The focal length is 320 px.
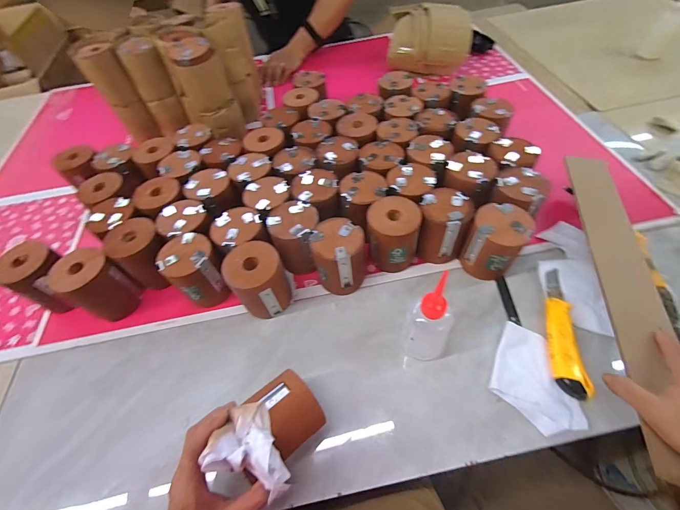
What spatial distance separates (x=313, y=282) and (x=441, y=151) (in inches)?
12.69

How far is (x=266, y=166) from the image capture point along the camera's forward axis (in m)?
0.569

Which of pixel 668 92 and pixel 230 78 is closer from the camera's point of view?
pixel 230 78

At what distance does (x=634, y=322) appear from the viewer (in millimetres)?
389

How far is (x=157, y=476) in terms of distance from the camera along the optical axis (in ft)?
1.301

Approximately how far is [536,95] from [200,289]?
922 millimetres

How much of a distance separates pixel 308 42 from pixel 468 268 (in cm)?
89.4

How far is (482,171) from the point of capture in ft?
1.682

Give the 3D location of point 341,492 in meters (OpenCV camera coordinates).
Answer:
(0.002, 0.276, 0.366)

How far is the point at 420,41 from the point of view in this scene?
0.827 metres

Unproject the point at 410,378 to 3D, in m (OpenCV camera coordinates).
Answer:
(0.098, 0.172, 0.440)

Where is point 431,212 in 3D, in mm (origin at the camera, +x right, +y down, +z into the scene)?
(136, -63, 468)

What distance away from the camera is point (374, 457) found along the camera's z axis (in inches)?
15.17

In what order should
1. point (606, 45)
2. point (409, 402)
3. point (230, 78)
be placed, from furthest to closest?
1. point (606, 45)
2. point (230, 78)
3. point (409, 402)

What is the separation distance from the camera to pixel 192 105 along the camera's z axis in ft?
2.393

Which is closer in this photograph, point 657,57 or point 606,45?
point 657,57

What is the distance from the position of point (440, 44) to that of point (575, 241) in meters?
0.612

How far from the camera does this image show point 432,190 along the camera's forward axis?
499 millimetres

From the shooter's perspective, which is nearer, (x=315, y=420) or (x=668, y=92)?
(x=315, y=420)

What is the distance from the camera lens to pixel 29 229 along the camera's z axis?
0.669 meters

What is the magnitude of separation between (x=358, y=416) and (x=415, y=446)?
0.253 feet

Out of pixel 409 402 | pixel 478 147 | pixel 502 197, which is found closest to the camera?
pixel 409 402

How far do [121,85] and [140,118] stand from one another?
7.7 centimetres
